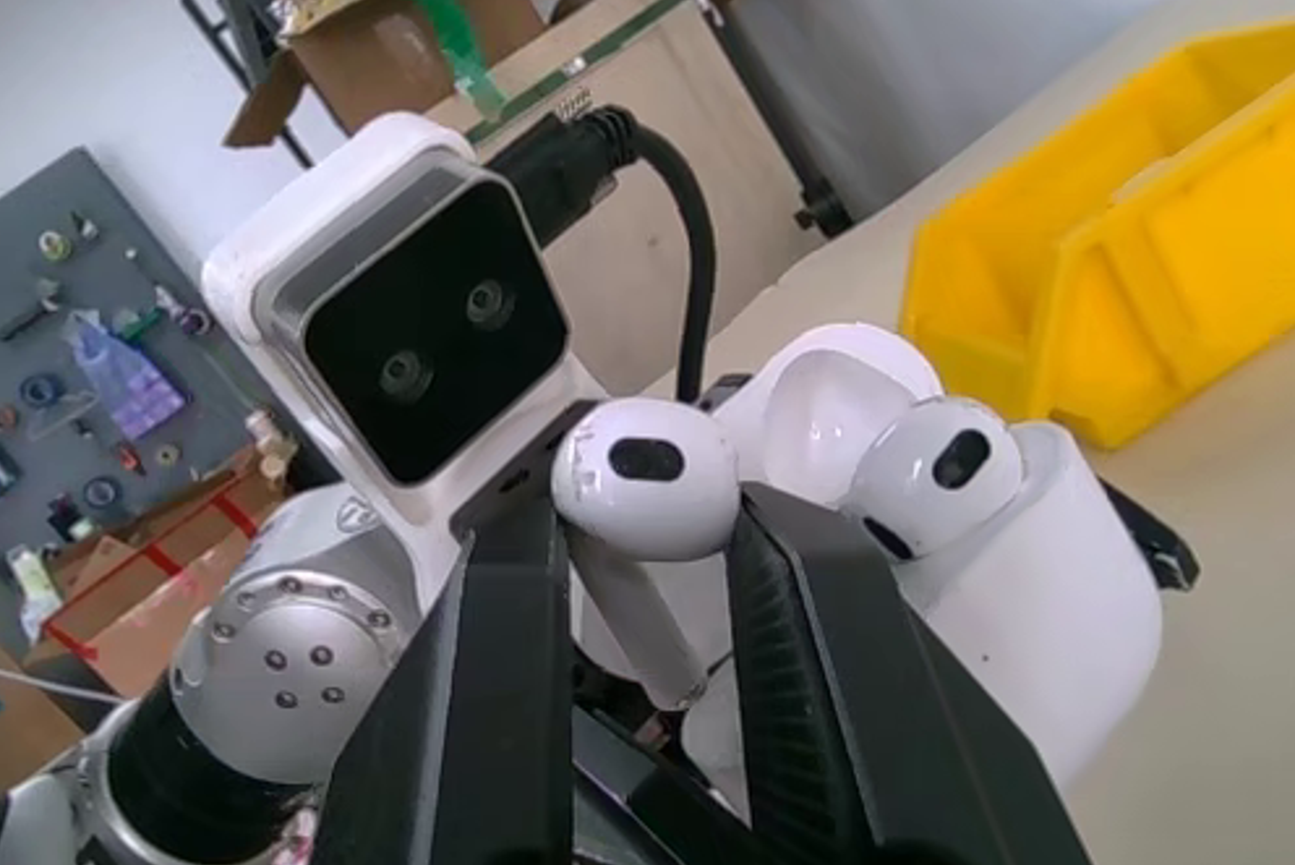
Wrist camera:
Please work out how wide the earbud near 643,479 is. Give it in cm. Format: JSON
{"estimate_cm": 1.8}
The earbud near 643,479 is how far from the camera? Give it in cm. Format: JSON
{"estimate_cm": 9.4}
